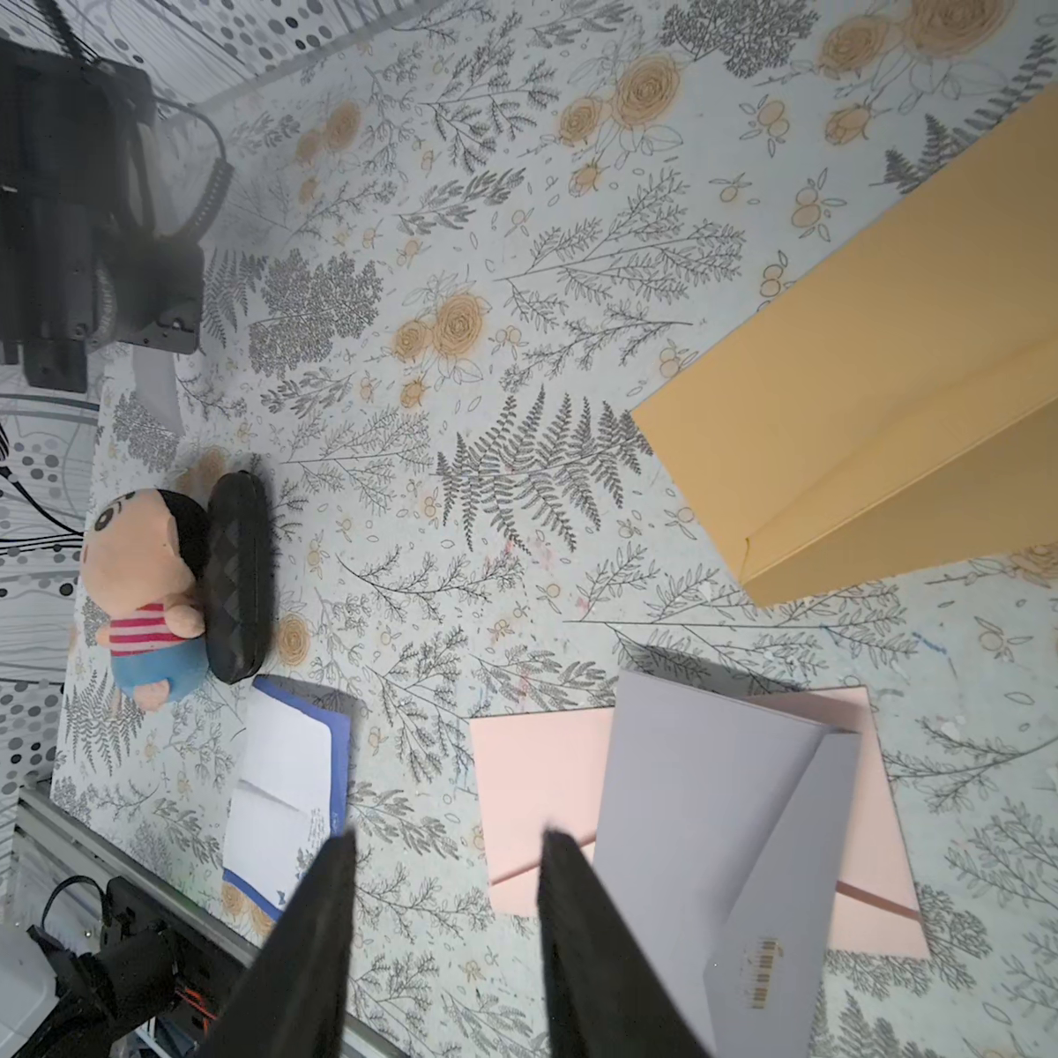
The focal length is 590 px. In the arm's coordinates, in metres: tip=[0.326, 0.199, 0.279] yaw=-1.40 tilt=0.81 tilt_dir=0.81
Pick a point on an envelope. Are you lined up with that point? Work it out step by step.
Envelope: at (933, 409)
Going straight down, the gripper lands at: (711, 706)
Offset right in the image ≈ 0.102 m
Offset up in the image ≈ 0.132 m
Image right, in the arm's axes = (cos(yaw), sin(yaw)) = (cos(-1.40), sin(-1.40)) = (0.170, -0.985)
Image up, in the arm's axes = (-sin(yaw), cos(yaw)) = (0.985, 0.170)
Move = offset right × image right + offset up × image up = 0.102 × (0.170, -0.985) + 0.132 × (0.985, 0.170) = (0.147, -0.078) m
Goal = tip + move = (0.326, 0.199) + (0.147, -0.078) = (0.473, 0.121) m
Distance to move = √(0.147² + (-0.078)²) = 0.166 m
Lined up (within 0.02 m)? 0.166 ≥ 0.02, so no
